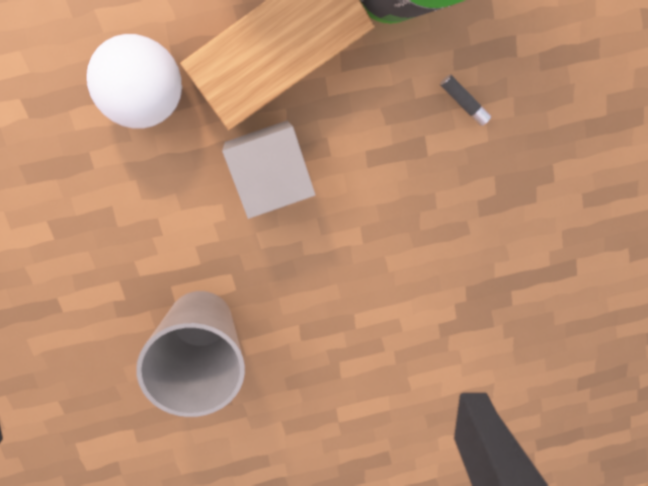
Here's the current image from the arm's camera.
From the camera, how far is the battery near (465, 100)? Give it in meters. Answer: approximately 0.388 m
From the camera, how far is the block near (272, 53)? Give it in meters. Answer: approximately 0.334 m
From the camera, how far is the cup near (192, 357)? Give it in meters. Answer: approximately 0.408 m
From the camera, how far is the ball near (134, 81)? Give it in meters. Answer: approximately 0.310 m
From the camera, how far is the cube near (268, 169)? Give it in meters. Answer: approximately 0.346 m
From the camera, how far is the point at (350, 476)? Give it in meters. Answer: approximately 0.487 m
